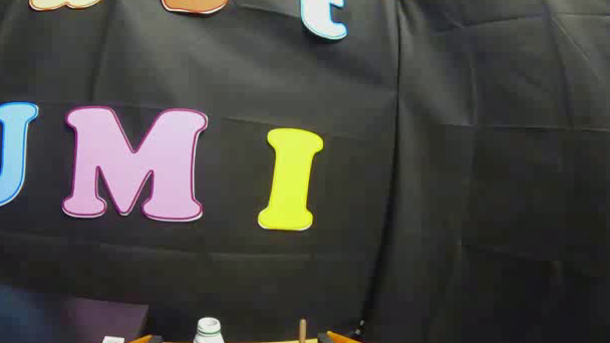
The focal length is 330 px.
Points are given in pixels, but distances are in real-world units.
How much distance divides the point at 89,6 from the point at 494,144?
1.168m

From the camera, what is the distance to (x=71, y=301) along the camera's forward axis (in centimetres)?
40.2

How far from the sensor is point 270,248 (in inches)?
33.22

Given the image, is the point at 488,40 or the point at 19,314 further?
the point at 488,40

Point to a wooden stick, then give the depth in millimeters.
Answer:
[303, 340], 520 millimeters

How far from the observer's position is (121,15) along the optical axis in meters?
0.711

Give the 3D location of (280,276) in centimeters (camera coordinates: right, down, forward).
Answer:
(-6.0, 32.5, 85.0)

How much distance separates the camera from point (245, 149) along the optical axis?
0.830 metres

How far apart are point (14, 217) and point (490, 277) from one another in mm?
1223

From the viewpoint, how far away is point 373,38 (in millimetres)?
971

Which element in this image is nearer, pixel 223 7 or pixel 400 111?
pixel 223 7

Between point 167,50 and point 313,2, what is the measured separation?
0.479 m

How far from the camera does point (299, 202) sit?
0.875 metres

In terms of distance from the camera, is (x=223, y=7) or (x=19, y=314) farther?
(x=223, y=7)

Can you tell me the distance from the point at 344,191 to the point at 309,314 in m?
0.422

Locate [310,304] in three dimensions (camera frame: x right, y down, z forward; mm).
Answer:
(28, 434, 875)

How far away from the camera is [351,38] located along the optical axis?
0.945 m

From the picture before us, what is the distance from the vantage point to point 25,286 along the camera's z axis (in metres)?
0.589
